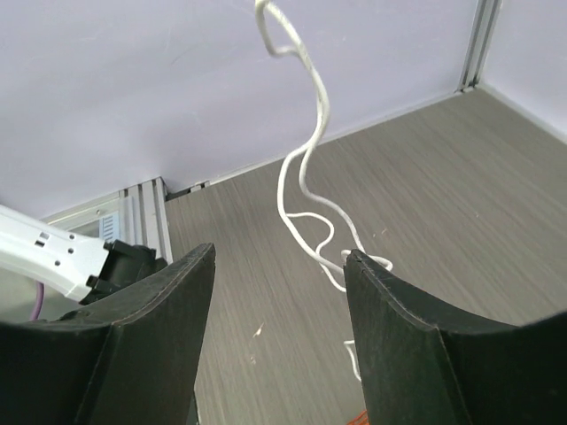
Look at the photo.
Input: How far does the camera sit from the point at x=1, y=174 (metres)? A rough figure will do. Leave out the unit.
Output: 0.60
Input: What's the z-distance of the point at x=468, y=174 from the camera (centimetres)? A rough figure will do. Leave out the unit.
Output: 59
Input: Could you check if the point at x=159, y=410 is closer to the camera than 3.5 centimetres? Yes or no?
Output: no
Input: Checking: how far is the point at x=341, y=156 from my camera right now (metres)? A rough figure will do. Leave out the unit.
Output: 0.67
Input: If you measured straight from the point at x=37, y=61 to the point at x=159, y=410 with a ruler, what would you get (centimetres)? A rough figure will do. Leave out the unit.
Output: 60
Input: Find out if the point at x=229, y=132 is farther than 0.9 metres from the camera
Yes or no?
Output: no
